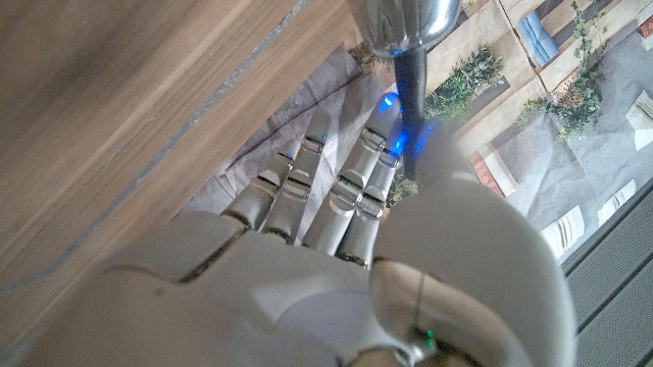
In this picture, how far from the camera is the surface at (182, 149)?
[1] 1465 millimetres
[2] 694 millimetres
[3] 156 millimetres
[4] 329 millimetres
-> [4] 329 millimetres
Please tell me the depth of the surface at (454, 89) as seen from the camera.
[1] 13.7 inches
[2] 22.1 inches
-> [2] 22.1 inches
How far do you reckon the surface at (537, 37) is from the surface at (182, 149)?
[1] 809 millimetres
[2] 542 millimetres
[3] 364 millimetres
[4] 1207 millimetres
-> [1] 809 millimetres
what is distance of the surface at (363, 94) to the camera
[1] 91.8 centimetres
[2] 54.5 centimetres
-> [2] 54.5 centimetres
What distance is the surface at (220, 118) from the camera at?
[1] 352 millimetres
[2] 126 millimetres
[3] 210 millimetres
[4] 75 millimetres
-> [1] 352 millimetres
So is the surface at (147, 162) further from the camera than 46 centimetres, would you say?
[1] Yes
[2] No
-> [2] No
